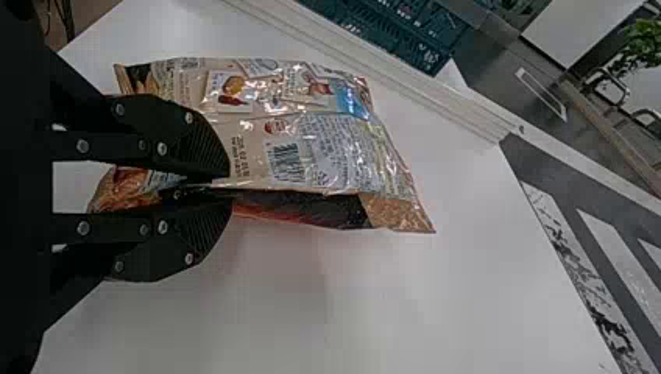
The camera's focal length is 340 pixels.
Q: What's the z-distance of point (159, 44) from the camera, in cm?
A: 33.9 cm.
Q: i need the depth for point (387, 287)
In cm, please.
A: 27.7 cm.
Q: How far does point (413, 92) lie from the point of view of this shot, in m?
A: 0.551 m.
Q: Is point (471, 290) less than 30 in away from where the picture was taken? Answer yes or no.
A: Yes.
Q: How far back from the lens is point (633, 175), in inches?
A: 208.1 in.
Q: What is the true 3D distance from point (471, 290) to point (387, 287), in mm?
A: 105 mm.
